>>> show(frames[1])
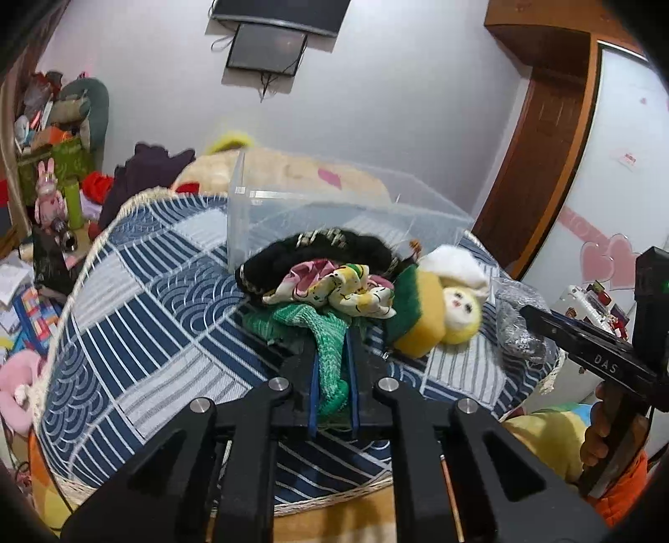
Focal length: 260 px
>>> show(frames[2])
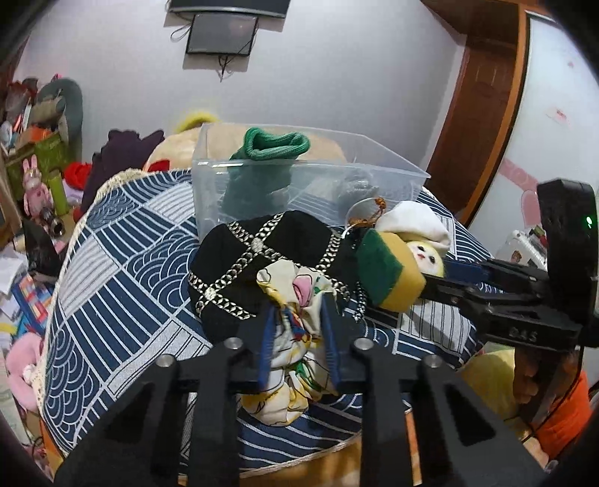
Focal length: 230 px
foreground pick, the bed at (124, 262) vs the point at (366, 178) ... bed at (124, 262)
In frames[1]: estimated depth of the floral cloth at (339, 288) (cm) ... 13
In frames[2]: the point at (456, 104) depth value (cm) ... 157
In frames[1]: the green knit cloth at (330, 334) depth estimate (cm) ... 11
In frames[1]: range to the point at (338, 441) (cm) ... 12
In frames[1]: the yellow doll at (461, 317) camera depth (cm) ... 18
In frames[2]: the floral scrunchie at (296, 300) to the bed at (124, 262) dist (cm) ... 16
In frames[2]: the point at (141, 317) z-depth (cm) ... 13
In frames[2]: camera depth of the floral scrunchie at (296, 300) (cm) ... 11
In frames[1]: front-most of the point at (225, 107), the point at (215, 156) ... point at (215, 156)
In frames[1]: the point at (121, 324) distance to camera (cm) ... 14
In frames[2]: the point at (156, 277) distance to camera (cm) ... 16
